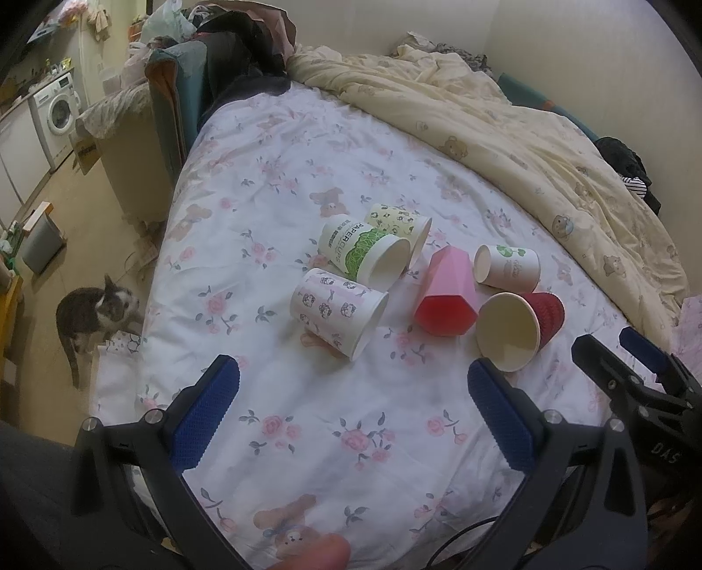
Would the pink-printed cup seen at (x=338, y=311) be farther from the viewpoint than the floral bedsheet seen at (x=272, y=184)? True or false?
False.

